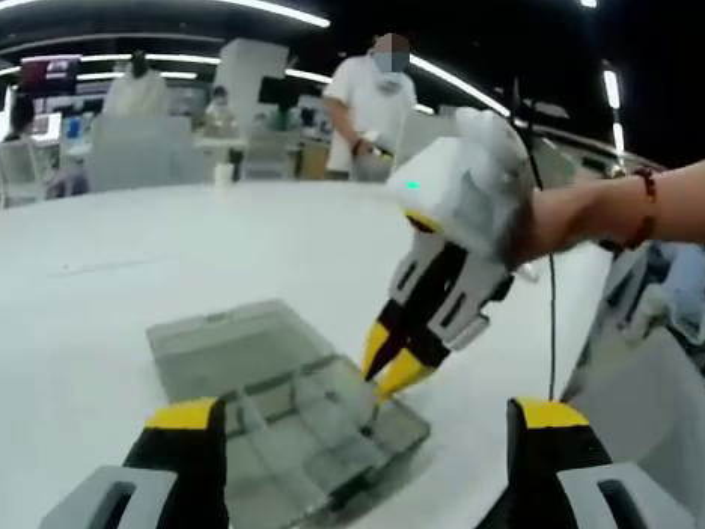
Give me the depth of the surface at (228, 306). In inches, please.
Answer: 16.2 in
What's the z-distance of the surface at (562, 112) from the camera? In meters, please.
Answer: 3.952 m
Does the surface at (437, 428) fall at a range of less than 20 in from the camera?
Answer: yes
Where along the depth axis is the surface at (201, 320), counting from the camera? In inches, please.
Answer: 12.4 in
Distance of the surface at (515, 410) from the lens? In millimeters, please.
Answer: 97 mm
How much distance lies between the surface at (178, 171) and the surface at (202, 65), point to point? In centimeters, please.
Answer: 435.1 cm
